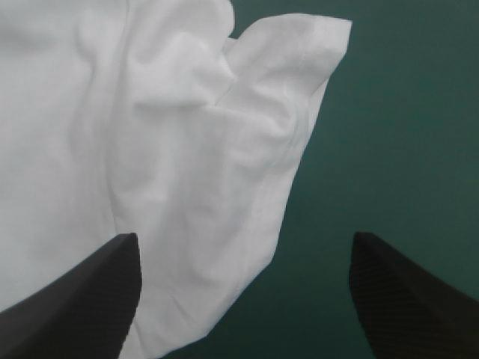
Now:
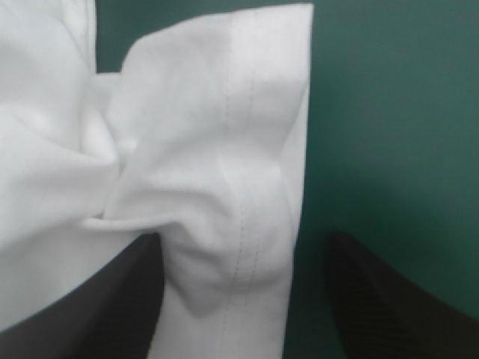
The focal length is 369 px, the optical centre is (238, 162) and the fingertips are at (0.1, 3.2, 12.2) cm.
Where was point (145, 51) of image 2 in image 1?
[262, 25]
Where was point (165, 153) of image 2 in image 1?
[263, 75]
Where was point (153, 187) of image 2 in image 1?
[252, 92]
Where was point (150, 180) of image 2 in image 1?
[252, 88]
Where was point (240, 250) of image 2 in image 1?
[289, 139]
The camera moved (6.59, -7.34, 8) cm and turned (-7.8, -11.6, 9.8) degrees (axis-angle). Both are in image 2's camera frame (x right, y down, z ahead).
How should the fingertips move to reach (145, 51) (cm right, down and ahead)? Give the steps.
In image 1: (262, 25)
Lens distortion: small
Corrected for the turn = (262, 25) rotated by (7.8, 11.6, -9.8) degrees = (312, -50)
Disparity in x = 312 - 145 = 167 px
Pixels from centre = 312 - 238 = 74 px
Depth = (focal length * move right - pixels from centre * move ahead) / disparity = (369 * 6.59 - 74 * 8) / 167 = (2431.71 - 592) / 167 = 1839.71 / 167 = 11.0 cm
Right of the camera = (x - centre x) * depth / focal length = (145 - 238) * 11.0 / 369 = -2.8 cm
Down from the camera = (y - centre y) * depth / focal length = (51 - 162) * 11.0 / 369 = -3.3 cm
Offset = (right, down, depth) - fingertips = (-2.8, -3.3, 11.0) - (0.1, 3.2, 12.2) = (-2.9, -6.5, -1.2) cm
Is that point where the fingertips would close? no
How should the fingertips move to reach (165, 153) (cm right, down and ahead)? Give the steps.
In image 1: (263, 75)
Lens distortion: small
Corrected for the turn = (263, 75) rotated by (7.8, 11.6, -9.8) degrees = (322, 6)
Disparity in x = 322 - 165 = 157 px
Pixels from centre = 322 - 238 = 84 px
Depth = (focal length * move right - pixels from centre * move ahead) / disparity = (369 * 6.59 - 84 * 8) / 157 = (2431.71 - 672) / 157 = 1759.71 / 157 = 11.2 cm
Right of the camera = (x - centre x) * depth / focal length = (165 - 238) * 11.2 / 369 = -2.2 cm
Down from the camera = (y - centre y) * depth / focal length = (153 - 162) * 11.2 / 369 = -0.3 cm
Offset = (right, down, depth) - fingertips = (-2.2, -0.3, 11.2) - (0.1, 3.2, 12.2) = (-2.3, -3.5, -1.0) cm
Is that point where the fingertips would close? no
